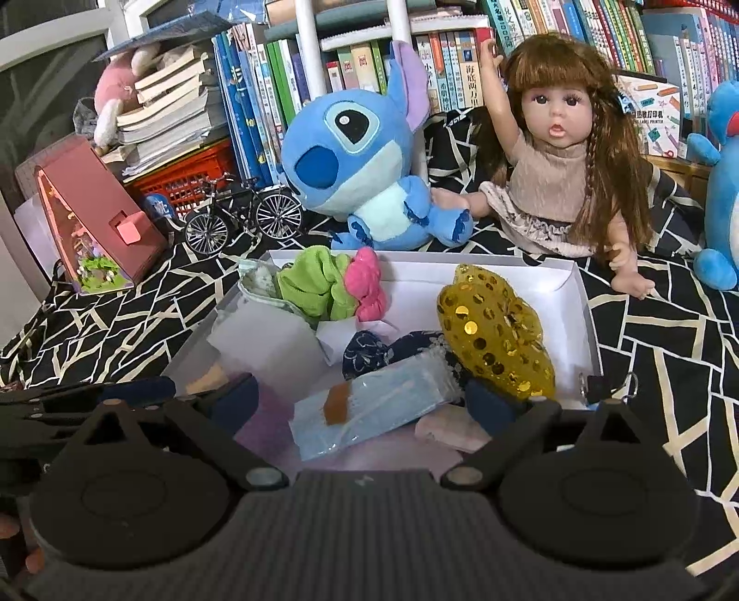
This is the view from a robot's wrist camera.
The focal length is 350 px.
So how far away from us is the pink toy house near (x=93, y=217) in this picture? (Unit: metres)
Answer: 0.382
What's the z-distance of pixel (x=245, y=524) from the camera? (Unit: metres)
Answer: 0.046
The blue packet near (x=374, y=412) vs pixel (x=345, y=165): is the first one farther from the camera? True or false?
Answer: False.
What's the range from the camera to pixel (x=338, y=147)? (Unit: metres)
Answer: 0.288
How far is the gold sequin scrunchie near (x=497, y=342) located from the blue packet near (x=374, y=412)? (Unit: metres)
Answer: 0.068
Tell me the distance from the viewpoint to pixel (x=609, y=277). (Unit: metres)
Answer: 0.273
